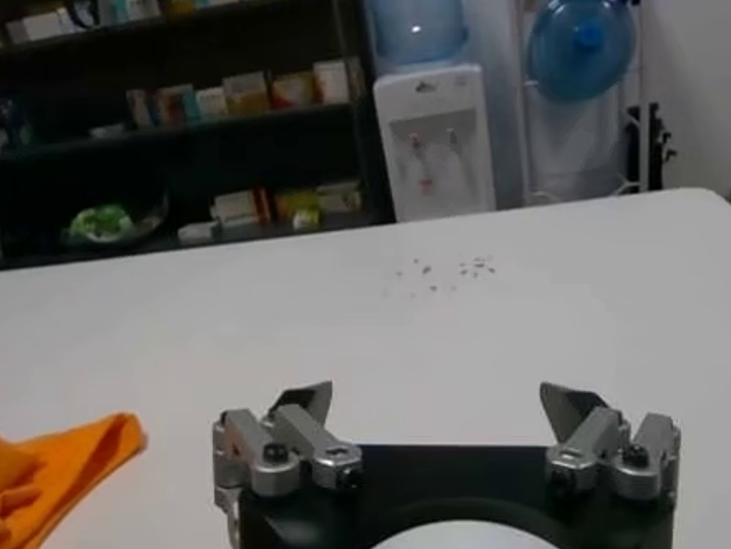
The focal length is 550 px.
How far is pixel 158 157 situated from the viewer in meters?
2.04

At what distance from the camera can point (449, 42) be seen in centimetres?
148.1

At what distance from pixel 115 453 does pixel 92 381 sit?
132mm

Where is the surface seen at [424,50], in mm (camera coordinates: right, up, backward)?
(163, 613, -1493)

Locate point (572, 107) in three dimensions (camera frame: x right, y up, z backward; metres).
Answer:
(0.678, 0.547, -1.743)

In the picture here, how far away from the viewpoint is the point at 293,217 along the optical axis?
6.312 ft

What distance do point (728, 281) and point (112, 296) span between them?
0.67 metres

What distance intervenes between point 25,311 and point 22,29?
1.54 m

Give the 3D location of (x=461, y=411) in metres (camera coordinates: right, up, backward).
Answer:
(0.066, -0.094, -0.375)

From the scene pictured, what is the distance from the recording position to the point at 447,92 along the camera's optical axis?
1.44 meters

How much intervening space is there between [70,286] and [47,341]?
0.531ft

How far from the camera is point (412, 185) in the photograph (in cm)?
158.1

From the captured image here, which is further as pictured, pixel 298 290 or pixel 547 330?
pixel 298 290

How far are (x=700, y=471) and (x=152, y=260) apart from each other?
70.9 cm

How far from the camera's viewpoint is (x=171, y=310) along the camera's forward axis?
0.62 meters

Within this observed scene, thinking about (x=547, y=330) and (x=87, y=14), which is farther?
(x=87, y=14)

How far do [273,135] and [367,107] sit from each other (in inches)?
14.26

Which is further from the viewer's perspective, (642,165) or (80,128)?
(80,128)

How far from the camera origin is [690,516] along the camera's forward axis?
26.4cm

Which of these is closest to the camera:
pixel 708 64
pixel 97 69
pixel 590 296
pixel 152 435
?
pixel 152 435

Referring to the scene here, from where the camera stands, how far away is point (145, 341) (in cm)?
57.1

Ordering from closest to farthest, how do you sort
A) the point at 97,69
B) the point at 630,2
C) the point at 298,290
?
the point at 298,290 → the point at 630,2 → the point at 97,69

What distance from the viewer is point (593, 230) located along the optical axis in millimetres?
585
